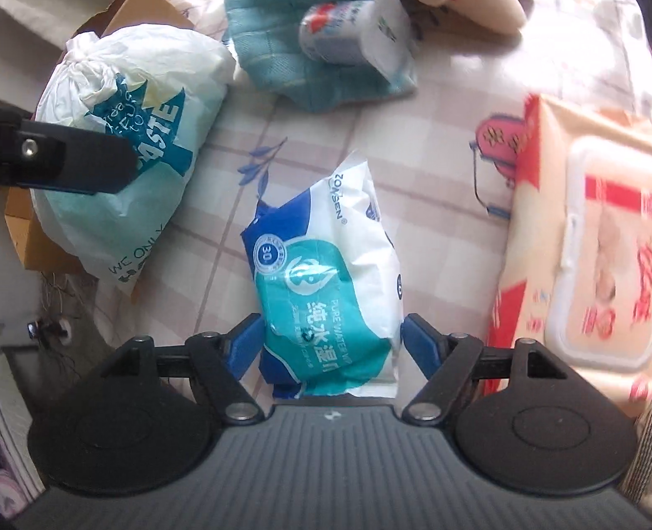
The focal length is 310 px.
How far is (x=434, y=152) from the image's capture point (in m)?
0.18

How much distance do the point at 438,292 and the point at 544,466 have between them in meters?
0.14

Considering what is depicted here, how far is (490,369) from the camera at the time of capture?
0.09m

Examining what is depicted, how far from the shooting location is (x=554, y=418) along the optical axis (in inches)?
1.99

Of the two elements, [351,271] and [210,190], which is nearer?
[351,271]

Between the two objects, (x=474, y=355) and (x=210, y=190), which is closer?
(x=474, y=355)

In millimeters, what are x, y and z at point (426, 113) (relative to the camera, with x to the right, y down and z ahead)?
(66, -100, 179)

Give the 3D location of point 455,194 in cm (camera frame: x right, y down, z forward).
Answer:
(7.7, -4.2, 17.1)

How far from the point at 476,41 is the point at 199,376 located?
0.854ft

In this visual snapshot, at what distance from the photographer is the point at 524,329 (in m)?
0.11

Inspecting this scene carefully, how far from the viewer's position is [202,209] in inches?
9.41

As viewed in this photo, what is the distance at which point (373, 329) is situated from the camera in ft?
0.44

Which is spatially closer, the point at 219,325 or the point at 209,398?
the point at 209,398

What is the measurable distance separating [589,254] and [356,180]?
0.12 metres

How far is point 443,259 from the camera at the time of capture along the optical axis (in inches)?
6.73

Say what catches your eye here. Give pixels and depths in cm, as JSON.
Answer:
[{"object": "bag", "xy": [125, 130], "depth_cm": 16.4}]

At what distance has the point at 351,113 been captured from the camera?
0.20 meters

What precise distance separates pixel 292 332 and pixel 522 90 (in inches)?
8.33
